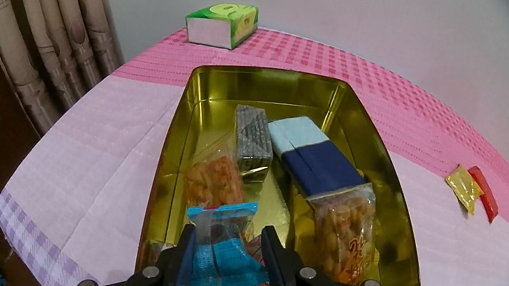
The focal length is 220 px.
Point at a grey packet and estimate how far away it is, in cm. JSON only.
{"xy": [252, 136], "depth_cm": 17.2}
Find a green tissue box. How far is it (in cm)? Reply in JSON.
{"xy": [222, 24], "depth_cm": 31.3}
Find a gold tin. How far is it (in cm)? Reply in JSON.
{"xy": [350, 93], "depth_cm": 20.1}
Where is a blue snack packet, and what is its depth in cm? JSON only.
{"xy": [222, 247], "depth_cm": 11.3}
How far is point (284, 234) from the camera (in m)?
0.16
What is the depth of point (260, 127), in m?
0.18
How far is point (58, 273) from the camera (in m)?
0.13
